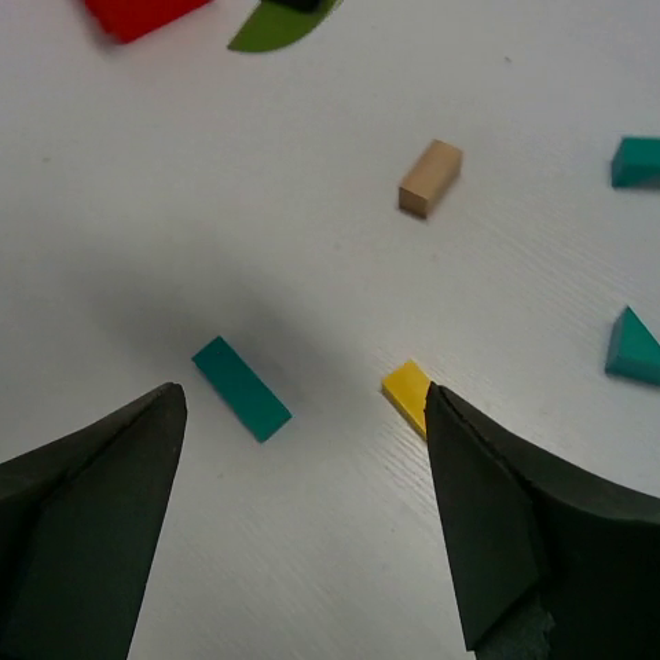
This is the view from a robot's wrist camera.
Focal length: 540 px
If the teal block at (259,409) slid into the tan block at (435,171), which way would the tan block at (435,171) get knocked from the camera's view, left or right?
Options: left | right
right

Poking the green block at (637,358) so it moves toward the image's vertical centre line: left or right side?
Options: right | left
right

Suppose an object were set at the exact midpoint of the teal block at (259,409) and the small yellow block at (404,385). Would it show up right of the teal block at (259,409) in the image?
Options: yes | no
yes

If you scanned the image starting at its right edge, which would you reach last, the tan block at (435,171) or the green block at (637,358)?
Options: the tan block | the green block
the tan block

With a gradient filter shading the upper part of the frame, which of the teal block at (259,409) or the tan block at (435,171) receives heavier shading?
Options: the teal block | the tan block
the tan block

